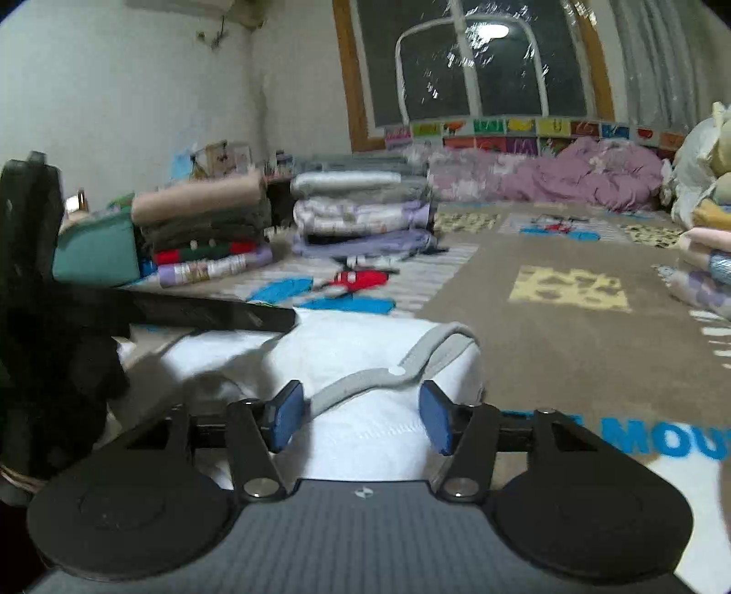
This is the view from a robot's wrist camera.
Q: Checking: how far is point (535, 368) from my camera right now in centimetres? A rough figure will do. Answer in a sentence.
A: Point (535, 368) sits 22 centimetres from the camera.
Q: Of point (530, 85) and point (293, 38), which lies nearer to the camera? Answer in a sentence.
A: Looking at point (530, 85) and point (293, 38), what sits nearer the lens is point (530, 85).
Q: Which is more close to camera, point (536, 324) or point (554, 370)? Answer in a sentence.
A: Between point (536, 324) and point (554, 370), the one closer to the camera is point (554, 370).
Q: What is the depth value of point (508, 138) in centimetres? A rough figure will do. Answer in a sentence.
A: Judging by eye, point (508, 138) is 147 centimetres from the camera.
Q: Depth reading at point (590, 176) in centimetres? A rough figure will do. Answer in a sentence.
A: In camera coordinates, point (590, 176) has a depth of 111 centimetres.
